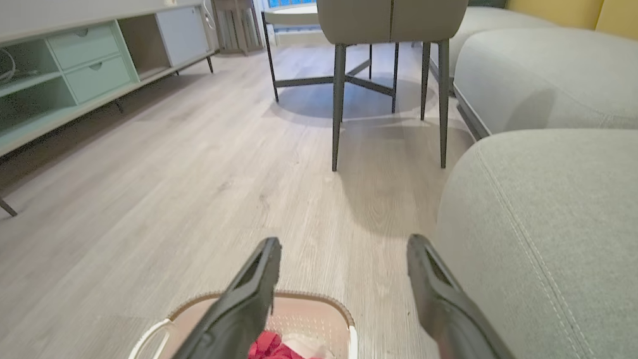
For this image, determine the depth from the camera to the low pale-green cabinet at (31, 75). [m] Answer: About 1.414 m.
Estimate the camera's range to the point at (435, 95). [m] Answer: About 1.722 m.
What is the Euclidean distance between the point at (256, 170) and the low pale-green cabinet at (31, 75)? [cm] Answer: About 111.5 cm.
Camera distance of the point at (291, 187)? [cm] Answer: About 107.5 cm.
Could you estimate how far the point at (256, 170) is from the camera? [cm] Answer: About 120.6 cm.
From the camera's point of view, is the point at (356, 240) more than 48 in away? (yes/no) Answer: No.
